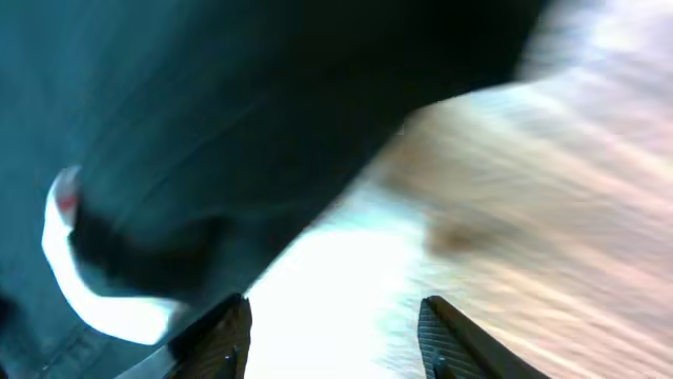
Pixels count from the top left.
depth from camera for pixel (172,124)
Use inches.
Roughly 4.4 in.
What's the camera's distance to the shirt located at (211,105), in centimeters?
It's 10.6 cm away.
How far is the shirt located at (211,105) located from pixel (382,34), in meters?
Roughly 0.056 m in a straight line.
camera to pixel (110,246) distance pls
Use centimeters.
Approximately 13.1 cm.
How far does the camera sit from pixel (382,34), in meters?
The depth is 0.089 m.
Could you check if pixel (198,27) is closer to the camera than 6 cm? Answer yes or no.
no
